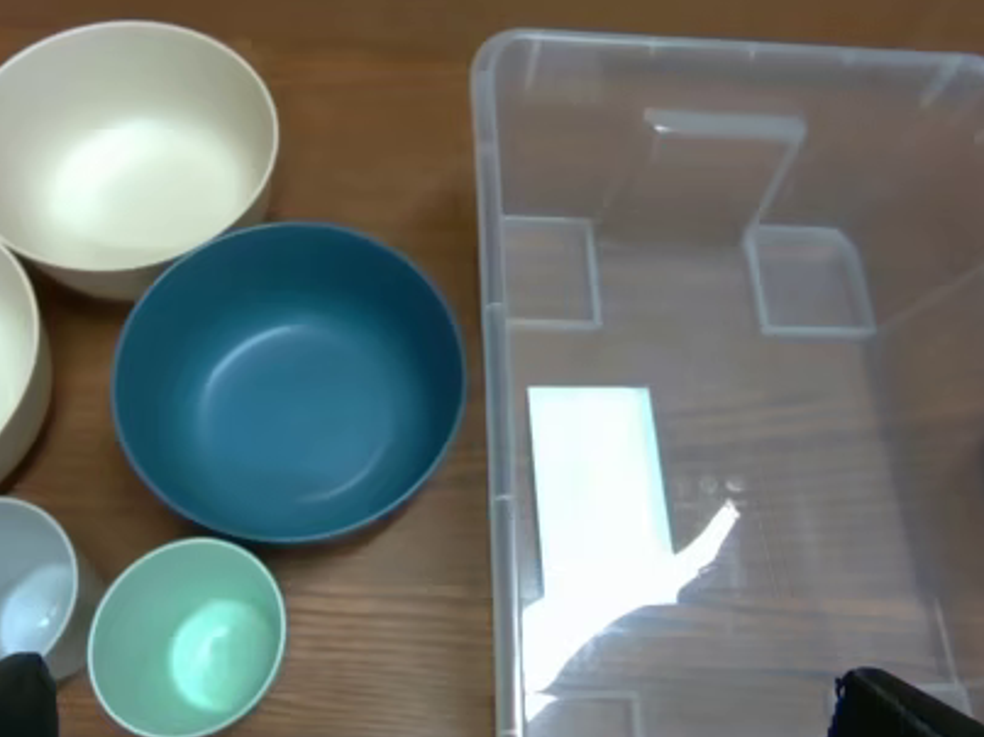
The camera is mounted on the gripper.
Query: In this photo, is the blue bowl seen at x=286, y=379 on the right or the left side of the gripper?
Result: Left
Query: Where the blue bowl seen at x=286, y=379 currently is, that's where the green cup seen at x=189, y=618 should go; what's the move in the camera's left/right, up/down and forward/back directions?
Result: Right 3.6 cm, up 12.0 cm and forward 5.8 cm
